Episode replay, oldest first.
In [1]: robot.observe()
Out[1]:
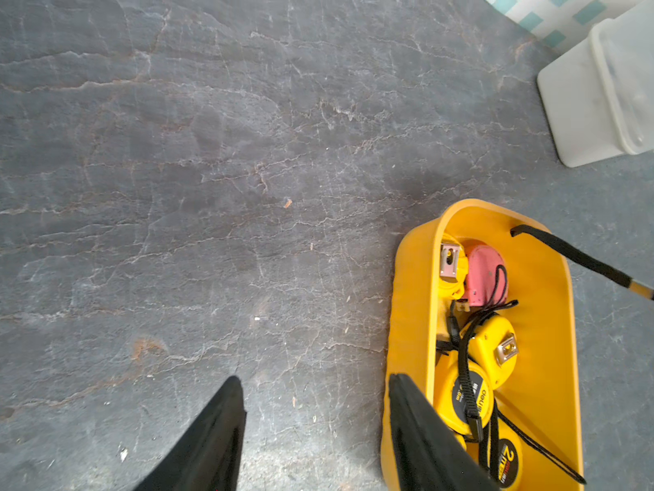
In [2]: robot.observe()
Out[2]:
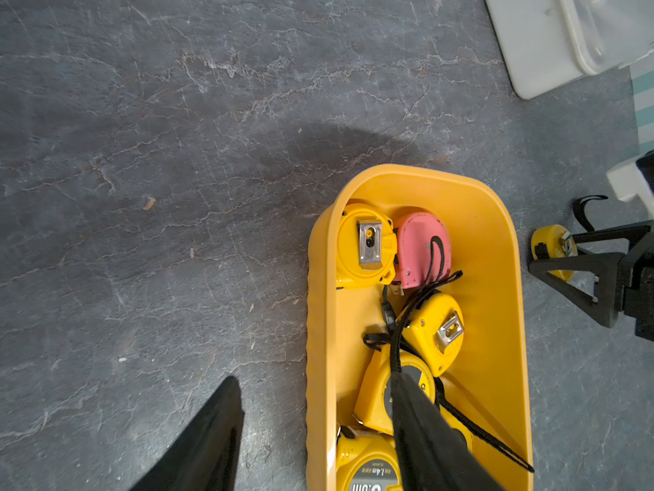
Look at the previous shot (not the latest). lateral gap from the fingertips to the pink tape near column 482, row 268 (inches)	6.5 to the right
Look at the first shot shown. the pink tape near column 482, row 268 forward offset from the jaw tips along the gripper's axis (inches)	6.5
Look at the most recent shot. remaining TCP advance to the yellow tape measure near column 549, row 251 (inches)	8.0
